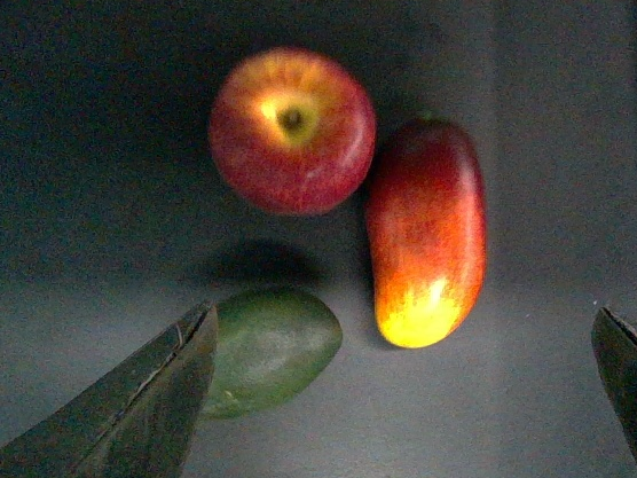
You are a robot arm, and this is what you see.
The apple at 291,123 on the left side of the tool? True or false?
True
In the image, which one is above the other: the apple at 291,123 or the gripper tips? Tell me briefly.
The apple at 291,123 appears above the gripper tips in the image.
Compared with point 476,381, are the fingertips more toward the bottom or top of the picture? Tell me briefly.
The fingertips are nearer the top of the picture than point 476,381.
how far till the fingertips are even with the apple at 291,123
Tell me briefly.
Approximately 3.3 inches.
